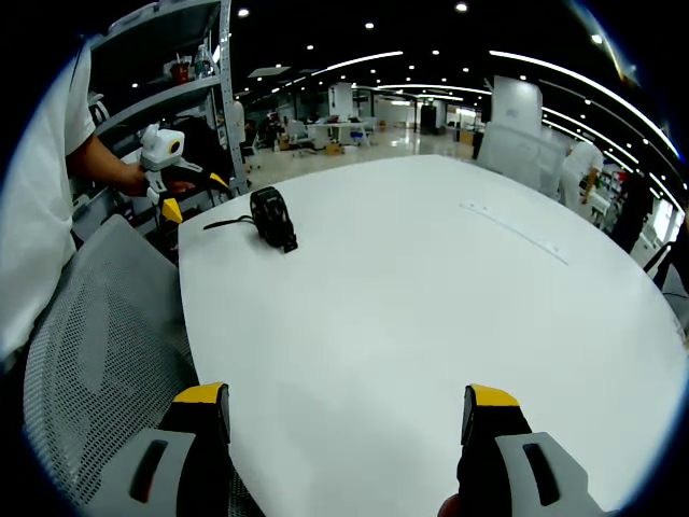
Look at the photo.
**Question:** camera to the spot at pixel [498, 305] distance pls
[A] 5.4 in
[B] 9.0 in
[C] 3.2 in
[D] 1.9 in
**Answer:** [B]

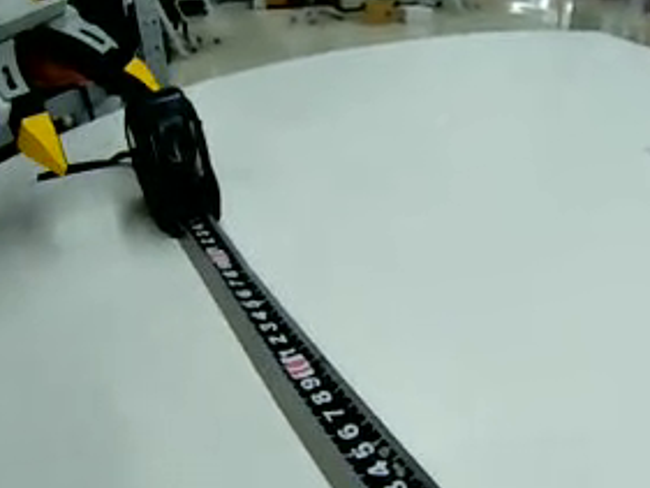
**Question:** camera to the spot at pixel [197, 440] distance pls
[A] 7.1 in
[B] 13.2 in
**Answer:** [A]

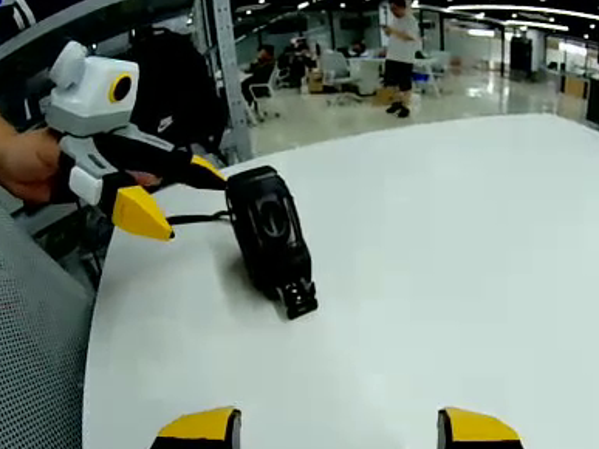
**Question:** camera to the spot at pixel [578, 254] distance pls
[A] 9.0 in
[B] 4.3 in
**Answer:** [A]

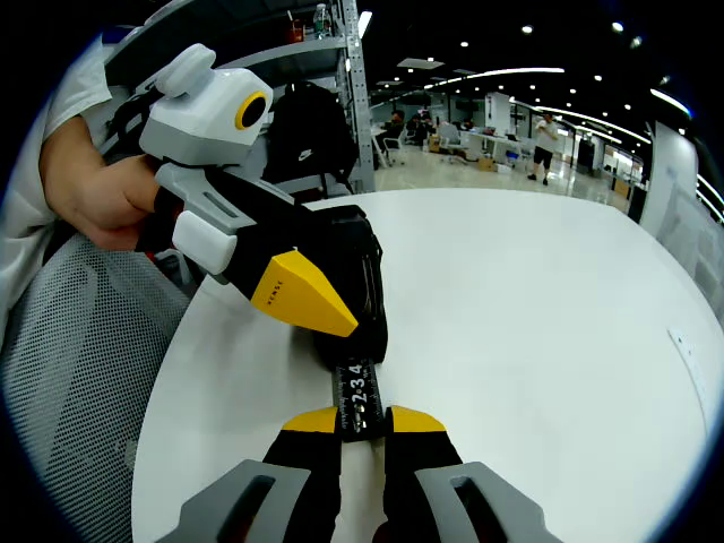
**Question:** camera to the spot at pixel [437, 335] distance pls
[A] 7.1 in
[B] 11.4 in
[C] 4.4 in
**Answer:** [A]

